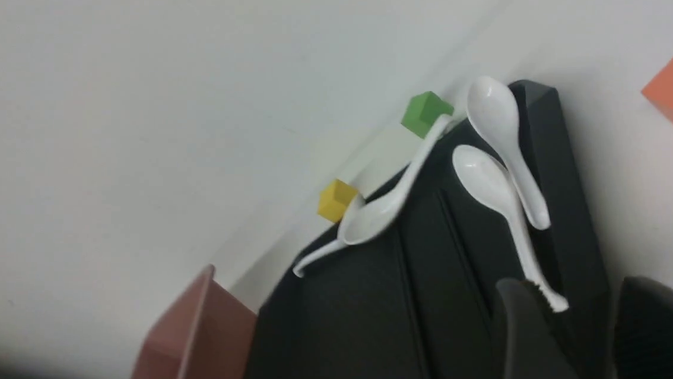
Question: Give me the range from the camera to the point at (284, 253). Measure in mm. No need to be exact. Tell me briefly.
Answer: Close to 740 mm.

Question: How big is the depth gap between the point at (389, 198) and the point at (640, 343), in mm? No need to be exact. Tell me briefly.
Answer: About 384 mm.

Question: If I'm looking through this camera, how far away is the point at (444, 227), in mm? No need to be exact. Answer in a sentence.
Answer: It's roughly 431 mm from the lens.

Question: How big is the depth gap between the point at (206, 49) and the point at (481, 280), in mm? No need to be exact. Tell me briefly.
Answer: By about 232 mm.

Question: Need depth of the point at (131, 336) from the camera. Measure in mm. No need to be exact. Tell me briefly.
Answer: Around 999 mm.

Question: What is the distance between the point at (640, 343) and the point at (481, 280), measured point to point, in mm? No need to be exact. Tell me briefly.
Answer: Looks like 270 mm.

